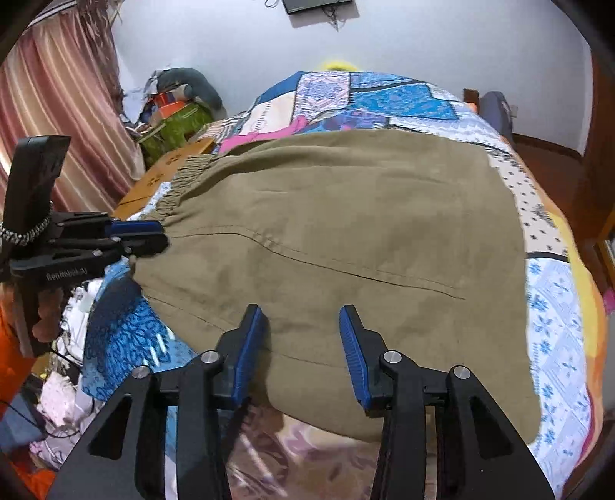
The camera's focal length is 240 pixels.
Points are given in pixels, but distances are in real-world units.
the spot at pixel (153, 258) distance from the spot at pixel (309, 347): 15 cm.
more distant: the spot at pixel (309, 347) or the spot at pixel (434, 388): The spot at pixel (309, 347).
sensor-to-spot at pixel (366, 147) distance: 24 cm.
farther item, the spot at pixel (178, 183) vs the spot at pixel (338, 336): The spot at pixel (178, 183).
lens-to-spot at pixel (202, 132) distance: 105 cm.
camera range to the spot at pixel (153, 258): 17 cm.
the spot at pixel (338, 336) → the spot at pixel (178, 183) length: 25 cm.
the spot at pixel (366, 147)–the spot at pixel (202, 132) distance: 113 cm.
